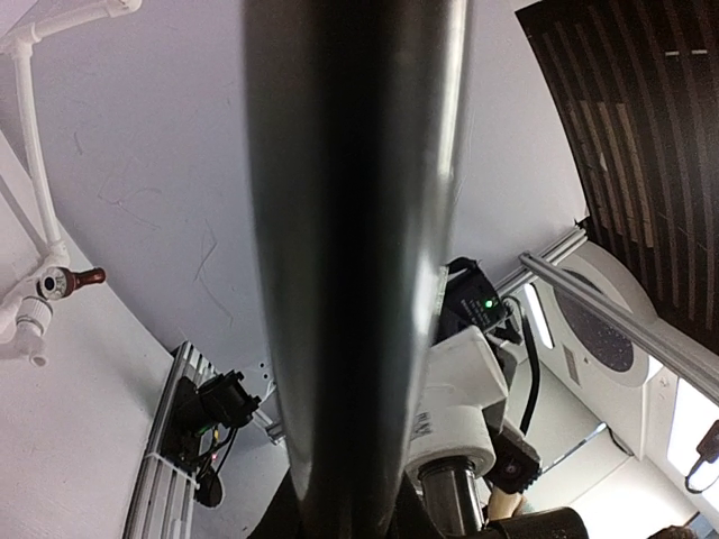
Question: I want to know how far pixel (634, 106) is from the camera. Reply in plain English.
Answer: It's about 150.0 cm away.

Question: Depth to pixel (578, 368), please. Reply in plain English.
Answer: Somewhere near 412.1 cm.

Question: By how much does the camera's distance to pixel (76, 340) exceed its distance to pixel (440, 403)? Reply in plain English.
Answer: About 31.6 cm.

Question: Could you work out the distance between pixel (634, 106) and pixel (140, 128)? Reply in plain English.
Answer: Estimated: 214.9 cm.

